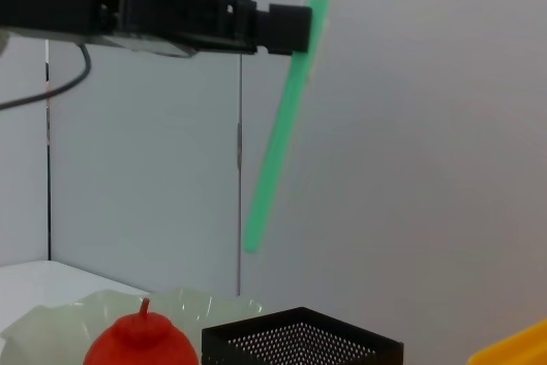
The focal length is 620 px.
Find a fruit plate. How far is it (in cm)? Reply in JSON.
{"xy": [48, 343], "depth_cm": 49.6}
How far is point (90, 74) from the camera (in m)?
0.853
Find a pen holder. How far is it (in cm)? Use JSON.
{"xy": [296, 352], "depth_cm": 35.2}
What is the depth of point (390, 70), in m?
0.523
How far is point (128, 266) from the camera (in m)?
0.809
